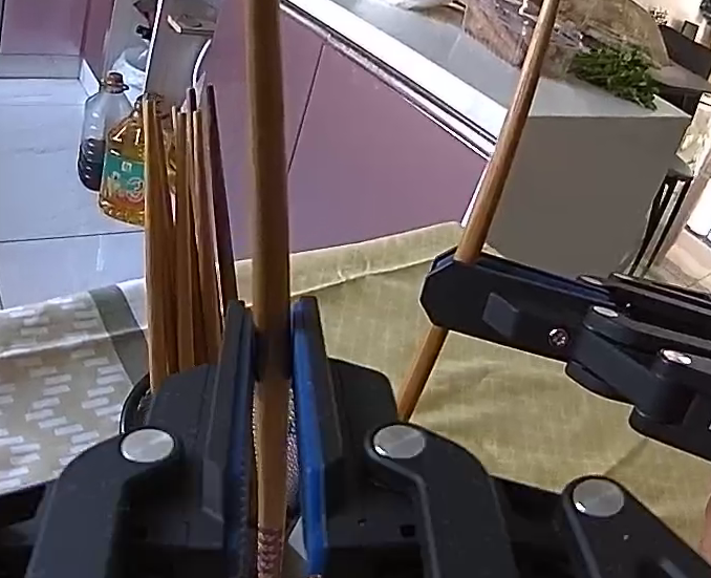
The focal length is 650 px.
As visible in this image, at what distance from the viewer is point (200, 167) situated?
254mm

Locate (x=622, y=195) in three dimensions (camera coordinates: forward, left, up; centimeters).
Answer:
(109.0, -48.4, 14.7)

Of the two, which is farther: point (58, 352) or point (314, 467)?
point (58, 352)

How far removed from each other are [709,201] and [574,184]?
395.0 centimetres

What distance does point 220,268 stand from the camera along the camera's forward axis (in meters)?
0.27

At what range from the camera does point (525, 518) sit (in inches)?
3.19

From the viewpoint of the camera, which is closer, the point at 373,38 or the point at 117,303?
the point at 117,303

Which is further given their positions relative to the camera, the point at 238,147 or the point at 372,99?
the point at 238,147

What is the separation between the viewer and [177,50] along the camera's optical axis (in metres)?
1.61

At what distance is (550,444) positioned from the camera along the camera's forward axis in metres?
0.44

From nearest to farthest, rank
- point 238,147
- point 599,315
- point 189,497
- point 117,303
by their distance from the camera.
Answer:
point 189,497
point 599,315
point 117,303
point 238,147

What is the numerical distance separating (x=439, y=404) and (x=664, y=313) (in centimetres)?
26.6

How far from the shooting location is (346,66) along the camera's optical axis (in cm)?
99.6

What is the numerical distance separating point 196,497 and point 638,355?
11.0cm

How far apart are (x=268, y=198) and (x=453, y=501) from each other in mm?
64

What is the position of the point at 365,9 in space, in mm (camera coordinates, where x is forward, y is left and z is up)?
(1004, -24, 459)

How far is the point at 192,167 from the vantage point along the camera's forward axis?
25.1 centimetres

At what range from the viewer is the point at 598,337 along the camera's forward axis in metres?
0.15

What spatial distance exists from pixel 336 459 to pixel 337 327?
1.271 ft

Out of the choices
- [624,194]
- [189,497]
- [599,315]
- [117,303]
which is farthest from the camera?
[624,194]

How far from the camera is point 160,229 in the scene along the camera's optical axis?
24.6 centimetres

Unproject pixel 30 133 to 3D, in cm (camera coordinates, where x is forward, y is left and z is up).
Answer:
(184.2, 103.8, 47.1)

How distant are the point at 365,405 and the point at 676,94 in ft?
7.58
